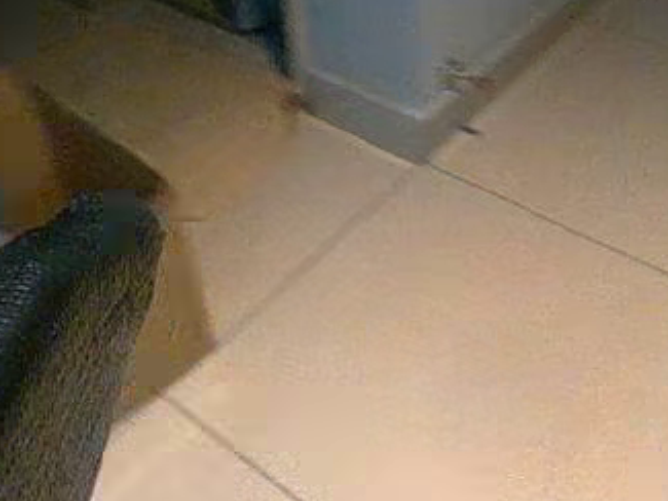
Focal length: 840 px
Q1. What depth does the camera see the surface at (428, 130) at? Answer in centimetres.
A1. 116.7 centimetres

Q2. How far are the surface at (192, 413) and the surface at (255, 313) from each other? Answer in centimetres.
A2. 14.4 centimetres

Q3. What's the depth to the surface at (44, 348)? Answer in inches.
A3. 2.7 inches

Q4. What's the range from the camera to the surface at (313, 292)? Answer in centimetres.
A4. 104.8 centimetres

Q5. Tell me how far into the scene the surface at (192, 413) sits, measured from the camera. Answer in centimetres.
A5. 95.6 centimetres

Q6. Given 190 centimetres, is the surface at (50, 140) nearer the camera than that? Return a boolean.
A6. True

